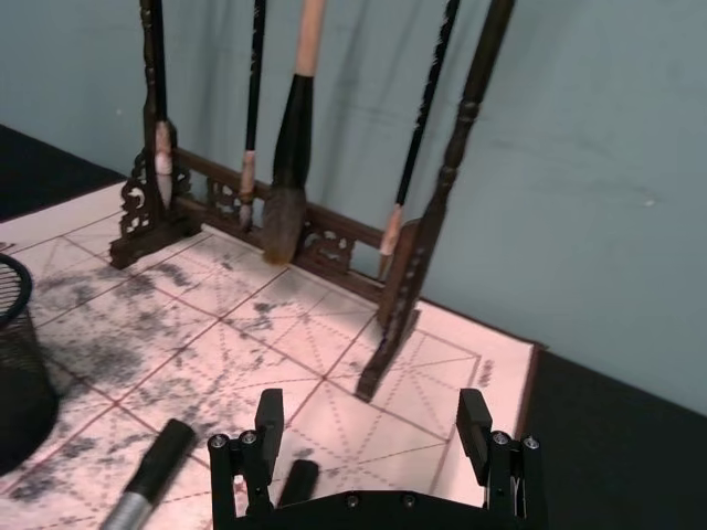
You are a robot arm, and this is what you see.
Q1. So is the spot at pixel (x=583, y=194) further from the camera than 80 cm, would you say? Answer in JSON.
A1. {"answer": false}

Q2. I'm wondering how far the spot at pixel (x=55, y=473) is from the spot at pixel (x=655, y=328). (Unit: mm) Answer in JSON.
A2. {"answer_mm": 435}

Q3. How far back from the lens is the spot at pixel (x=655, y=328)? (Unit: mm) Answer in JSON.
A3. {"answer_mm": 357}

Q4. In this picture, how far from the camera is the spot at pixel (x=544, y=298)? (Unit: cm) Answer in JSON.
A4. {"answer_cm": 38.6}

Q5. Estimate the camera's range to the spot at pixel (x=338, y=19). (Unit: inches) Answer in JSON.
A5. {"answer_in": 14.1}

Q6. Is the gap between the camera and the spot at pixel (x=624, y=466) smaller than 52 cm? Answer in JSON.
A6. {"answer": true}

